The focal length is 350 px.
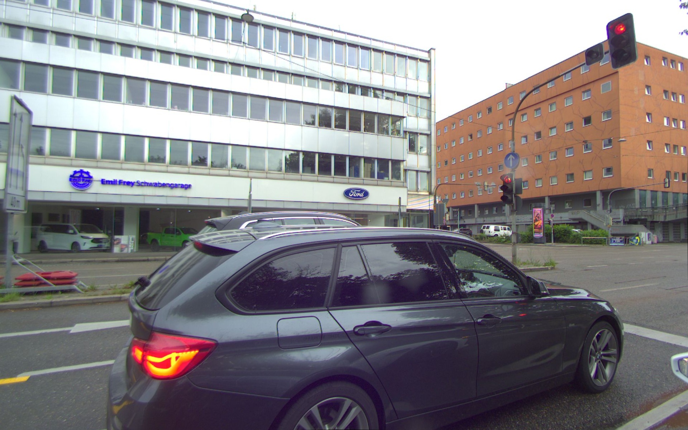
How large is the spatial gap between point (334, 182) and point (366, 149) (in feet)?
12.3

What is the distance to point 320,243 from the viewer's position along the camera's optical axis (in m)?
2.14

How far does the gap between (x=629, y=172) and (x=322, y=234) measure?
206ft

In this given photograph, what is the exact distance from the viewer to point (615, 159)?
4923 centimetres

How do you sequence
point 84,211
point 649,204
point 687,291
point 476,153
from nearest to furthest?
point 687,291, point 84,211, point 649,204, point 476,153

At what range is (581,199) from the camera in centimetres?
5706

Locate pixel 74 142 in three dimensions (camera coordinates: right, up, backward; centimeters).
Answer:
(-1991, 531, -2579)

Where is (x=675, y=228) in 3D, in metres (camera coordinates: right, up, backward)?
(50.41, -1.56, -54.04)

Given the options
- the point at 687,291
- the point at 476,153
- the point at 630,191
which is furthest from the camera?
the point at 476,153

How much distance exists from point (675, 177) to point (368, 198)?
55.7 m

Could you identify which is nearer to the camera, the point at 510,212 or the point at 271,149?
the point at 271,149

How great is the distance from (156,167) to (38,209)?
13018 millimetres

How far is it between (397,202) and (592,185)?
42593mm

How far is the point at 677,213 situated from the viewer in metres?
48.3

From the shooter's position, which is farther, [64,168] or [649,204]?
[649,204]

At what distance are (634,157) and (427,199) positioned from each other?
38125 mm

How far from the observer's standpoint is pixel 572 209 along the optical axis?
171 feet

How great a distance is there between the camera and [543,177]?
59.7 metres

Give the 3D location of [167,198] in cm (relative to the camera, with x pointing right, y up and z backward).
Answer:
(-1142, 116, -2242)

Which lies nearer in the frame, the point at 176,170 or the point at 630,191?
the point at 176,170

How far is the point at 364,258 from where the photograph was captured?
10.6 ft

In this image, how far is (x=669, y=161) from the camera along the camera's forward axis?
53850mm

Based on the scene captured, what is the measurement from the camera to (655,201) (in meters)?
52.2
